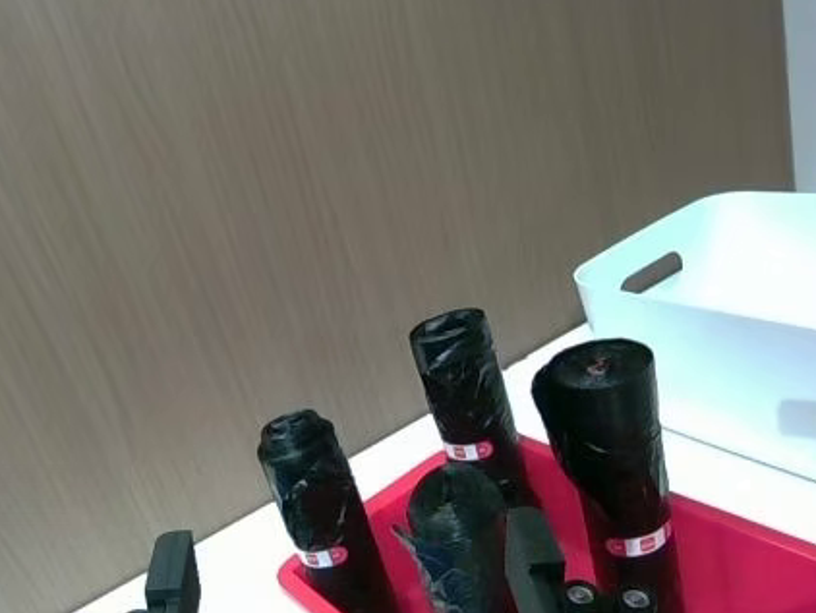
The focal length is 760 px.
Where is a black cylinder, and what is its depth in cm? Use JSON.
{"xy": [302, 459], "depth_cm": 37.7}
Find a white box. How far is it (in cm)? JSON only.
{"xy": [791, 325], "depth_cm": 41.9}
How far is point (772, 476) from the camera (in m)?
0.481
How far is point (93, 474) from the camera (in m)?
0.555
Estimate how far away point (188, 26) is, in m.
0.527
